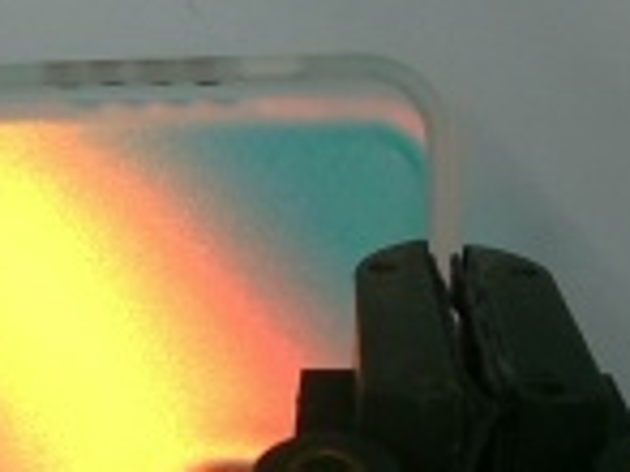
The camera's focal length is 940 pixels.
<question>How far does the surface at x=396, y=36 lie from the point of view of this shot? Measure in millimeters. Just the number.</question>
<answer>170</answer>
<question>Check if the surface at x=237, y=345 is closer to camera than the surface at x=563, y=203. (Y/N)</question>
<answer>Y.</answer>
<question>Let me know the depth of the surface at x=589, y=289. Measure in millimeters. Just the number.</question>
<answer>152</answer>
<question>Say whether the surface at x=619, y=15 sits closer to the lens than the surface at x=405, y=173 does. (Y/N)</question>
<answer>N.</answer>
